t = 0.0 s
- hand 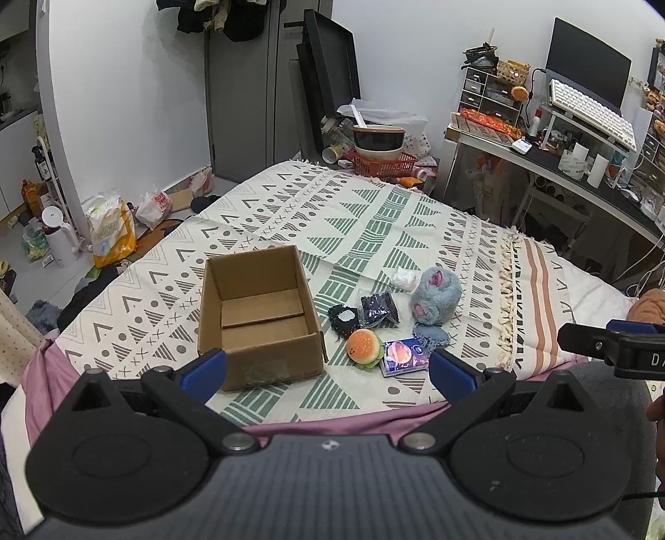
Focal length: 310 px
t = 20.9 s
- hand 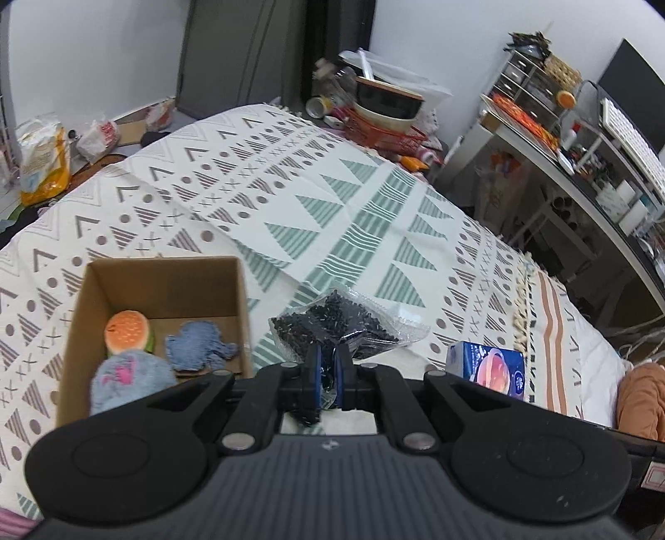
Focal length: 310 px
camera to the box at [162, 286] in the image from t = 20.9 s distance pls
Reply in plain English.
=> About 266 mm.
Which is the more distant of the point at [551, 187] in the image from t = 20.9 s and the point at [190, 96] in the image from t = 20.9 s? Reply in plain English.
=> Looks like the point at [190, 96] in the image from t = 20.9 s.
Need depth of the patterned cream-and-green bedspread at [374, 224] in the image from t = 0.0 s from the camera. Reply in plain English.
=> Looks like 726 mm.
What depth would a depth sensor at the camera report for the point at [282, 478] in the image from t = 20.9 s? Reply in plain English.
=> Somewhere near 49 mm.
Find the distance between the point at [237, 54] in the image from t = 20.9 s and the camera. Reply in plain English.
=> It's about 1071 mm away.
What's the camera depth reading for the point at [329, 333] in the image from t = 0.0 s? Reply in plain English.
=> The point at [329, 333] in the image from t = 0.0 s sits about 493 mm away.
